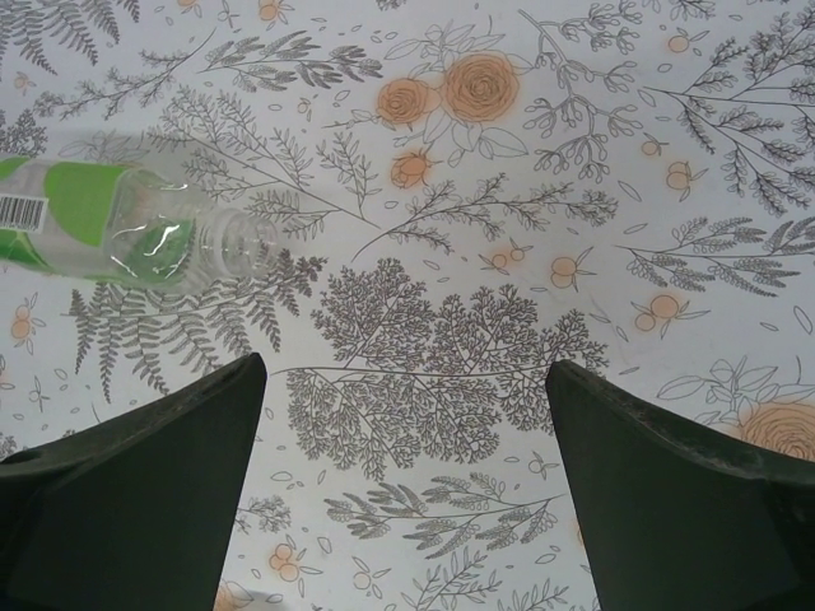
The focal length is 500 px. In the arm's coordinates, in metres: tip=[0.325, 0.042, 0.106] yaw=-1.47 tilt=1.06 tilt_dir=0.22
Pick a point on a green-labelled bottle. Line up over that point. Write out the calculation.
Green-labelled bottle: pixel (115, 231)
Where the gripper would land: (448, 377)
Offset right in the image: about -0.141 m
Offset up in the image: about 0.064 m
Image right, in the arm's axes = (cos(yaw), sin(yaw)) = (cos(-1.47), sin(-1.47)) = (0.101, -0.995)
Image up, in the arm's axes = (-sin(yaw), cos(yaw)) = (0.995, 0.101)
Move = offset right * image right + offset up * image up = -0.141 * (0.101, -0.995) + 0.064 * (0.995, 0.101) = (0.049, 0.147) m
New position = tip + move = (0.325, 0.042) + (0.049, 0.147) = (0.374, 0.189) m
Distance to move = sqrt(0.049^2 + 0.147^2) = 0.155 m
Already lined up (within 0.02 m)? 0.155 >= 0.02, so no
